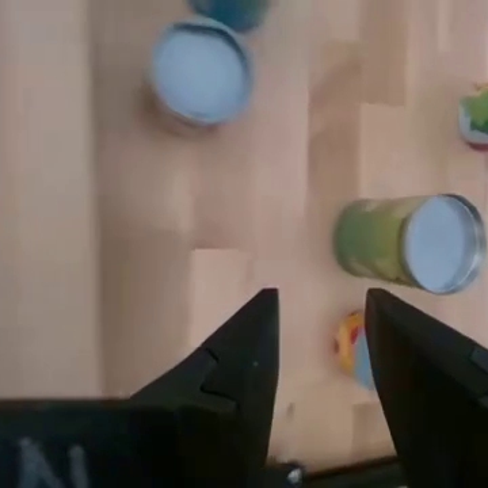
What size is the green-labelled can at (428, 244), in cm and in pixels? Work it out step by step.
Physical size ≈ 11.4 cm
Edges: (334, 244), (484, 244)
Size in the image = 484 - 334 = 150 px
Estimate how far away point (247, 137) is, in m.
0.333
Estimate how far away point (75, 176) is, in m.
0.250
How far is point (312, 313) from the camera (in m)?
0.355
